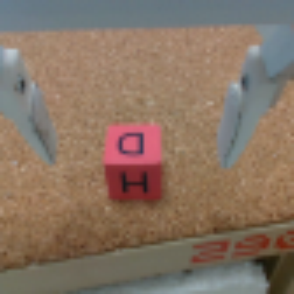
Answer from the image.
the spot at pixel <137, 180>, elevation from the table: 1.9 centimeters.
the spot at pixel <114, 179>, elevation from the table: 2.0 centimeters.
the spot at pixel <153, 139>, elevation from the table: 3.4 centimeters.
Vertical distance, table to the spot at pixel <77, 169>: 0.0 centimeters.
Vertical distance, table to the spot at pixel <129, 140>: 3.4 centimeters.
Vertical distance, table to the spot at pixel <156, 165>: 3.2 centimeters.
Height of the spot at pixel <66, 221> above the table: 0.0 centimeters.
